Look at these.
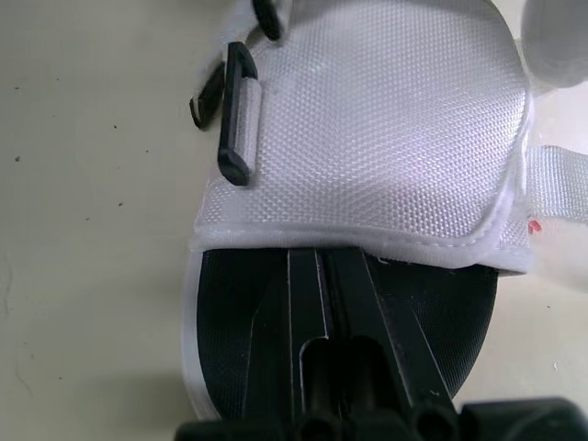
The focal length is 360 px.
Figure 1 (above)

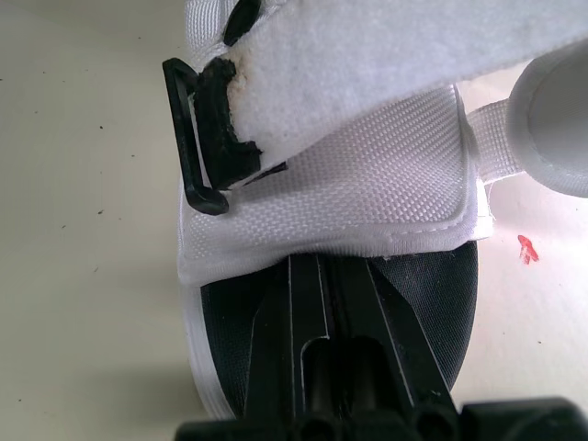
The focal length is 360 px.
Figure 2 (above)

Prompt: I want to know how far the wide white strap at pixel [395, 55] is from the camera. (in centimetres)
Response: 5.2 centimeters from the camera.

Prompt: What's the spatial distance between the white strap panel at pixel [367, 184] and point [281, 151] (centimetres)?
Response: It comes to 2.7 centimeters.

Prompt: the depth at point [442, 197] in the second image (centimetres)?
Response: Approximately 9.1 centimeters.

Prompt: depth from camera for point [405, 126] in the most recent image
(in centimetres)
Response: About 9.5 centimeters from the camera.

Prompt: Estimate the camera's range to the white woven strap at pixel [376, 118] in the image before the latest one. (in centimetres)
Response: Maybe 9.7 centimeters.

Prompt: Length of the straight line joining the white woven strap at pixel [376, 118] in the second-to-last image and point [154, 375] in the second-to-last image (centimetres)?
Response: Somewhere around 9.3 centimeters.

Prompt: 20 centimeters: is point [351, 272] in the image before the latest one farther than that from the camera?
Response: Nope

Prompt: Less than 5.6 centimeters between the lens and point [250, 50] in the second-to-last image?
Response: Nope

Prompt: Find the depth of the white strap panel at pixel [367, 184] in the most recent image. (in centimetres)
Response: Approximately 8.2 centimeters.

